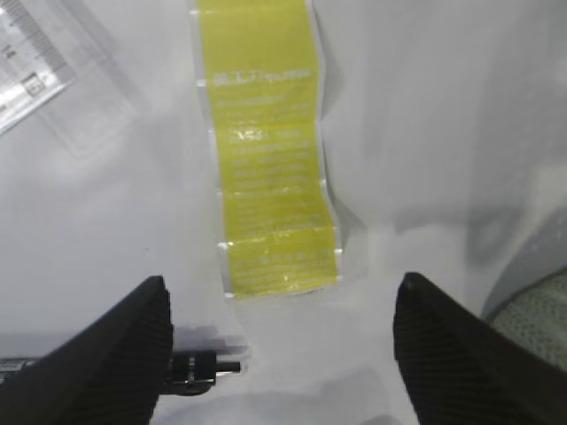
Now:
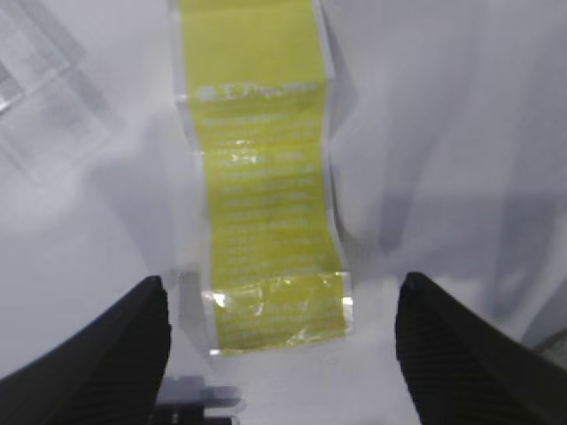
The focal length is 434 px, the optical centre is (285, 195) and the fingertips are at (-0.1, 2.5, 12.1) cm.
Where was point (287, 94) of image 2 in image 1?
[287, 79]
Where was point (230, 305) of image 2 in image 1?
[241, 254]
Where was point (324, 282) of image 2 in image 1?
[319, 234]
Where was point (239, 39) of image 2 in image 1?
[247, 33]
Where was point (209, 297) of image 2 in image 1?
[224, 247]
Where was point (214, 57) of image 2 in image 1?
[227, 48]
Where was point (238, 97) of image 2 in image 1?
[247, 82]
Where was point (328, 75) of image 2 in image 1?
[319, 64]
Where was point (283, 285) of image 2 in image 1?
[284, 238]
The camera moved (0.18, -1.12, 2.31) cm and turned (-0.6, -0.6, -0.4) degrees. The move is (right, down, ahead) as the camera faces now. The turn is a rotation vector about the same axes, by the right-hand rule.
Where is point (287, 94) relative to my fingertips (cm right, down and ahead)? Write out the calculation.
Same point in image 1: (287, 79)
Lens distortion: small
Without the rotation = (287, 79) rotated by (0.6, 0.6, 0.4) degrees = (292, 74)
Parallax in y = 74 - 94 = -20 px
Pixels from centre = 74 - 195 = -121 px
Depth = (focal length × move down - pixels from centre × move ahead) / parallax = (434 × (-1.12) - (-121) × 2.31) / (-20) = (-486.08 - (-279.51)) / (-20) = -206.57 / (-20) = 10.3 cm
Right of the camera = (x - centre x) × depth / focal length = (287 - 285) × 10.3 / 434 = 0.0 cm
Down from the camera = (y - centre y) × depth / focal length = (94 - 195) × 10.3 / 434 = -2.4 cm
Offset = (right, down, depth) - fingertips = (0.0, -2.4, 10.3) - (-0.1, 2.5, 12.1) = (0.1, -4.9, -1.8) cm
If I closed now, would that point be between the fingertips? no
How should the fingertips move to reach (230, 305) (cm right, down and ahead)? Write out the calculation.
Same point in image 1: (241, 254)
Lens distortion: small
Without the rotation = (241, 254) rotated by (0.6, 0.6, 0.4) degrees = (245, 249)
Parallax in y = 249 - 305 = -56 px
Pixels from centre = 249 - 195 = 54 px
Depth = (focal length × move down - pixels from centre × move ahead) / parallax = (434 × (-1.12) - 54 × 2.31) / (-56) = (-486.08 - 124.74) / (-56) = -610.82 / (-56) = 10.9 cm
Right of the camera = (x - centre x) × depth / focal length = (230 - 285) × 10.9 / 434 = -1.4 cm
Down from the camera = (y - centre y) × depth / focal length = (305 - 195) × 10.9 / 434 = 2.8 cm
Offset = (right, down, depth) - fingertips = (-1.4, 2.8, 10.9) - (-0.1, 2.5, 12.1) = (-1.3, 0.3, -1.2) cm
If I closed now, would that point be between the fingertips? yes
